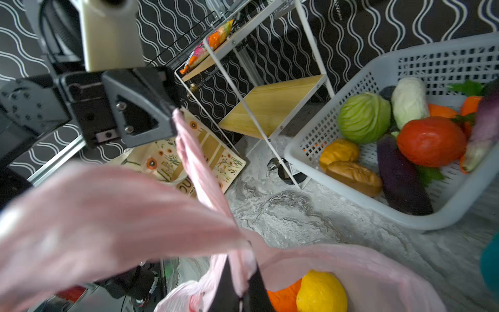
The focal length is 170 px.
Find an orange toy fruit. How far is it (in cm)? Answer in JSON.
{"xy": [430, 139], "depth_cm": 25.4}
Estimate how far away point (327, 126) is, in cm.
40.4
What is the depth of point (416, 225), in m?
0.180
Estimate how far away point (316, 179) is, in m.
0.295
